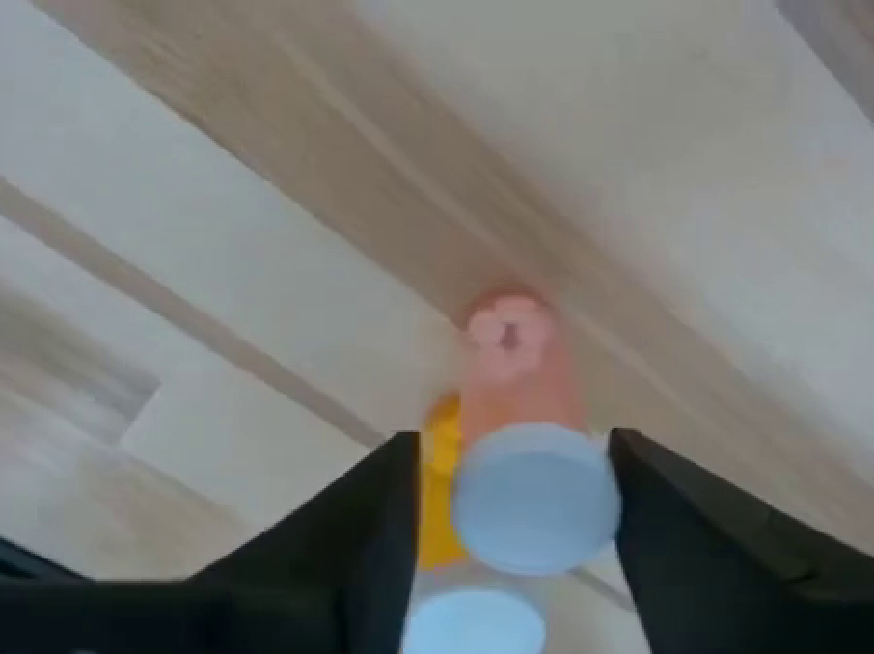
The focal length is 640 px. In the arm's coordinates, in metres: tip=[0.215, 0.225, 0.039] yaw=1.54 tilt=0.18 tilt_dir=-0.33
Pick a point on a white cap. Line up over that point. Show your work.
White cap: pixel (537, 494)
Going straight down, the gripper lands at: (517, 458)
Gap right in the image ≈ 0.003 m
Gap up in the image ≈ 0.003 m
Image right, in the arm's axes = (cos(yaw), sin(yaw)) = (cos(1.54), sin(1.54)) = (0.031, 1.000)
Image up, in the arm's axes = (-sin(yaw), cos(yaw)) = (-1.000, 0.031)
Move = gap right × image right + gap up × image up = 0.003 × (0.031, 1.000) + 0.003 × (-1.000, 0.031) = (-0.003, 0.003) m
Goal = tip + move = (0.215, 0.225) + (-0.003, 0.003) = (0.212, 0.228) m
Length of the move = √((-0.003)² + 0.003²) = 0.004 m
Lined up to begin with (within 0.02 m)? 0.004 < 0.02, so yes
